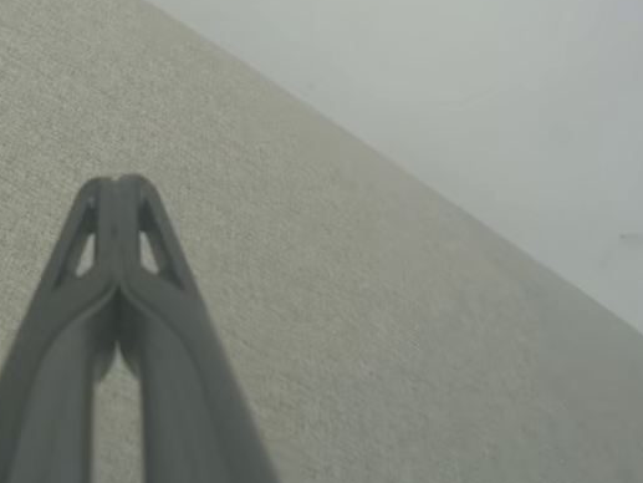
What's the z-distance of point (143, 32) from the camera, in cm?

36.3 centimeters

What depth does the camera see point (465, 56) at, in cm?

70.0 centimeters

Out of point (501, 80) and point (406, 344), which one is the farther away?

Point (501, 80)

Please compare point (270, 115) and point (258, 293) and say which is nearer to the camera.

Point (258, 293)

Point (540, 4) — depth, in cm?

66.9 centimeters

